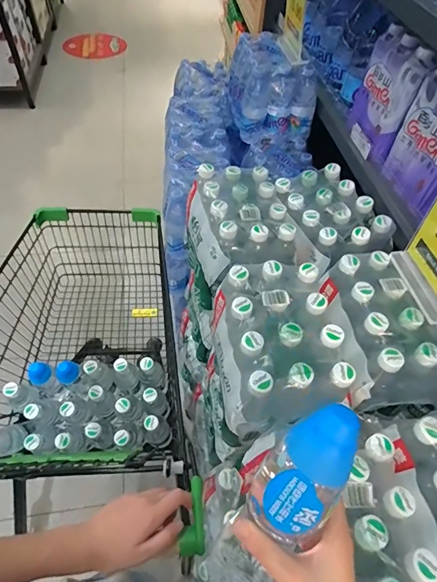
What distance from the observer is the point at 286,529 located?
0.946ft

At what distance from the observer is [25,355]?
110.2 centimetres

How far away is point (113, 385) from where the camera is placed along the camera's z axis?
3.468 ft

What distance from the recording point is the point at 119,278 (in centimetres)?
134.4

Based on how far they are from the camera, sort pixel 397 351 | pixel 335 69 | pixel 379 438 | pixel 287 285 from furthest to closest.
pixel 335 69 > pixel 287 285 > pixel 397 351 > pixel 379 438

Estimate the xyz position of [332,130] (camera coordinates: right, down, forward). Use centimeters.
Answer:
(33.4, -47.2, 111.7)

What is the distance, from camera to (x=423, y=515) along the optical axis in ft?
1.50

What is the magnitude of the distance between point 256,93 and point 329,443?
102.4cm

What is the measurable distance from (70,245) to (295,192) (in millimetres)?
769

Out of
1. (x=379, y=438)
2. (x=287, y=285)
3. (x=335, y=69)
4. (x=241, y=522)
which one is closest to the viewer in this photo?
(x=241, y=522)

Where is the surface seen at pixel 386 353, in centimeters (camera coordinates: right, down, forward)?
(24.1, 9.0, 54.7)

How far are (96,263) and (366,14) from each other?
3.437ft

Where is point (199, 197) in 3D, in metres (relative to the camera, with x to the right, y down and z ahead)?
(-0.043, -0.206, 0.835)

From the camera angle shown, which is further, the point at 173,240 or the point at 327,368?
the point at 173,240

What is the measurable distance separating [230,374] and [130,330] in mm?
758

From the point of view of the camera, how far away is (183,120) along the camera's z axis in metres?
1.21

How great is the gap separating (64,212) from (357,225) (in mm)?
848

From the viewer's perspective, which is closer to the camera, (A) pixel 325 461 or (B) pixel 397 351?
(A) pixel 325 461

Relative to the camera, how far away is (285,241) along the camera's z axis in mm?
749

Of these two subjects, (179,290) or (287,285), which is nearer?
(287,285)

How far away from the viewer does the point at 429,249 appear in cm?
61.4

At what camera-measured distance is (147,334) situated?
127.0 cm

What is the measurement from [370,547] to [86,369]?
721 millimetres
